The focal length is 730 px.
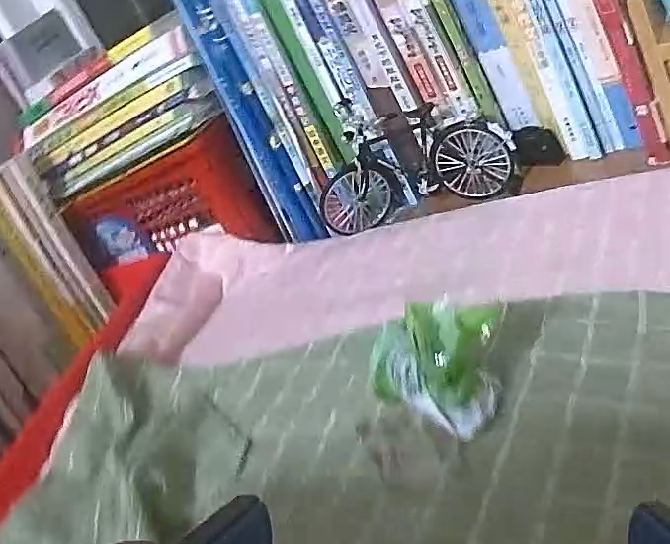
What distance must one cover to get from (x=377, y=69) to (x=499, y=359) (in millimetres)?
291

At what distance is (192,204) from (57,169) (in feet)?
0.572

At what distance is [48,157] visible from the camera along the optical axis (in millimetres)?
741

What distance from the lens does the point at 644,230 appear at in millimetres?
446

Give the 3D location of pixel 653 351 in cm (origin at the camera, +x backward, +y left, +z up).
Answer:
(-35.4, -16.4, -4.0)

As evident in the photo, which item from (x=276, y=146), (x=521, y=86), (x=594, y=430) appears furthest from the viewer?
(x=276, y=146)

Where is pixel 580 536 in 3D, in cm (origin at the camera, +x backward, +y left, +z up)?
(-28.8, -10.3, -11.3)

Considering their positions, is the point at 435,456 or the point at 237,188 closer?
the point at 435,456

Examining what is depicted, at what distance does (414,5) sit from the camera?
0.551 meters

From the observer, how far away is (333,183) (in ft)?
2.037

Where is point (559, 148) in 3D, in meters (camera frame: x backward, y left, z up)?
(-0.583, -0.182, 0.104)

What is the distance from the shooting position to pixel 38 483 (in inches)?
20.41

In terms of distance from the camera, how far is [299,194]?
664 millimetres

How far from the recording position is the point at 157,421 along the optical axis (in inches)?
21.14

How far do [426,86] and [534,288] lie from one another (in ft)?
0.719

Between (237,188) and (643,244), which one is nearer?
(643,244)

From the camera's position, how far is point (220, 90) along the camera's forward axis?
62.3 cm

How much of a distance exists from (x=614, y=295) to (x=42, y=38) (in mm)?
808

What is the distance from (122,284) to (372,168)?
1.016 ft

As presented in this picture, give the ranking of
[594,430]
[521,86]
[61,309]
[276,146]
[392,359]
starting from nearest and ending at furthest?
[594,430], [392,359], [521,86], [276,146], [61,309]

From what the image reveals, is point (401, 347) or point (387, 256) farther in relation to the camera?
point (387, 256)

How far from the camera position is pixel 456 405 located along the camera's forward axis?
35.8cm

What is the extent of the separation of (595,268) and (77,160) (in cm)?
52.2
